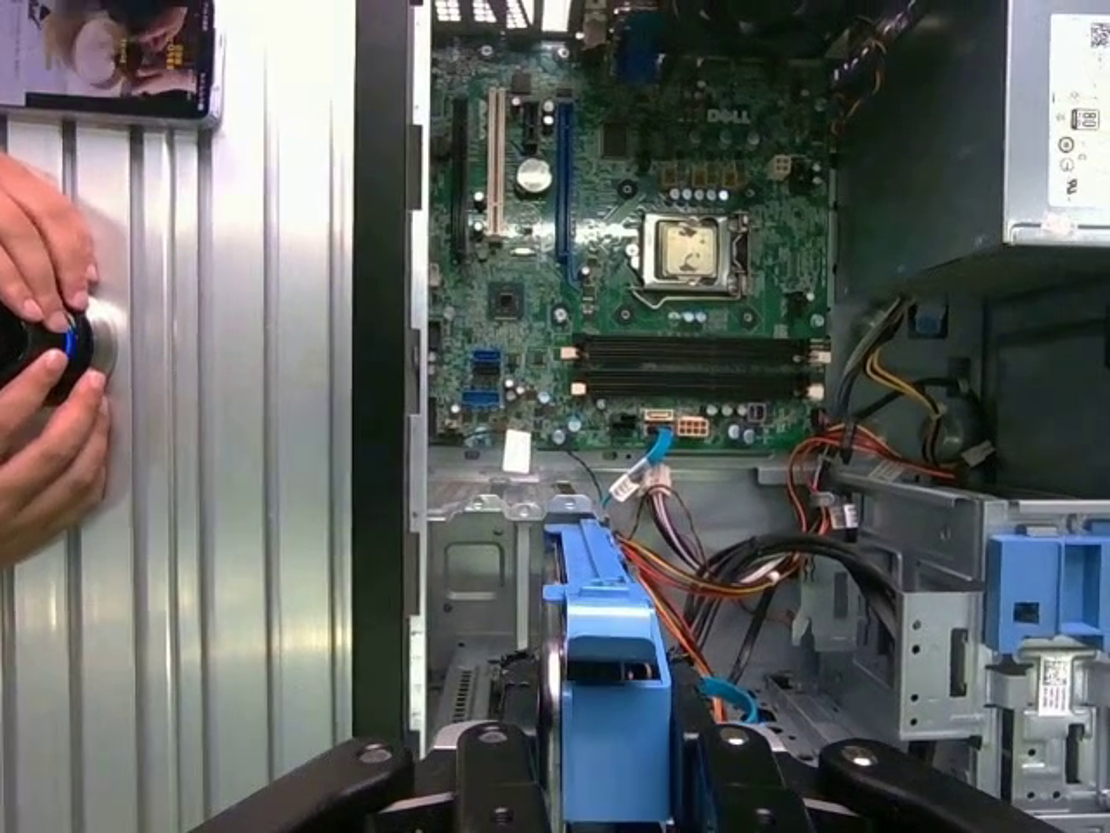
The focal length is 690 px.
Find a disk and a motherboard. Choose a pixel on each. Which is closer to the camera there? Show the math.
Disk: pixel (607, 667), depth ≈ 13.4 cm
Motherboard: pixel (642, 261), depth ≈ 41.1 cm
Comparison: 13.4 < 41.1
Closer to the camera: disk
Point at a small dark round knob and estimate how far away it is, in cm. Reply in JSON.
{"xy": [44, 339], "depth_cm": 37.5}
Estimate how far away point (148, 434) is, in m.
0.42
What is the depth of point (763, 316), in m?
0.42
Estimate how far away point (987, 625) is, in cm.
27.6
